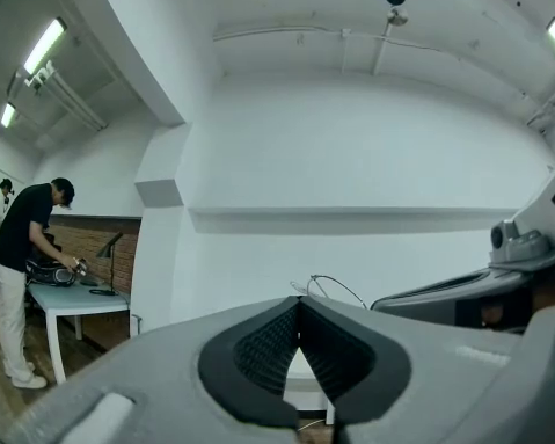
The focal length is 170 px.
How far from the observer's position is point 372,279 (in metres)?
1.044

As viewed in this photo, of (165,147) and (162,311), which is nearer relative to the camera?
(162,311)

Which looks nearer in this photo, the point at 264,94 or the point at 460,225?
the point at 460,225

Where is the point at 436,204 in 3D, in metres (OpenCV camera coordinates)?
(1.129, -0.114, 0.946)

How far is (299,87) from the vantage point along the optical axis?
1.439 m

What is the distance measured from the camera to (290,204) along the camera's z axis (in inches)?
43.73

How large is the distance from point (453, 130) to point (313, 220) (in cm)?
172.6

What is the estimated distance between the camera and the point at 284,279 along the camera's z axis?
1.146 meters

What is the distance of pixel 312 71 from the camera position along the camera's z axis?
59.34 inches

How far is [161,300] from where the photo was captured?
40.95 inches

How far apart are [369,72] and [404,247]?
191.6 centimetres

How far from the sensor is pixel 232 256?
1.246 meters

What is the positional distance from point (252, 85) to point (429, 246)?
2.227 metres

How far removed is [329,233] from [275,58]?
190.6 centimetres

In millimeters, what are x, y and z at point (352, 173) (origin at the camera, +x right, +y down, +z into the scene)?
(517, -339, 1108)

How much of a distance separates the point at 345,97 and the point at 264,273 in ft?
5.482

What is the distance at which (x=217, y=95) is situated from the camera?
1.571 m

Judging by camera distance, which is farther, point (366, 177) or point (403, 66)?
point (403, 66)

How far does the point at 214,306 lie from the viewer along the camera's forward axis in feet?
3.836

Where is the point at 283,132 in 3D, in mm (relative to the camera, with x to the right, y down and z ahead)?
(32, -707, 1289)

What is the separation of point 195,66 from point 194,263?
1667 millimetres
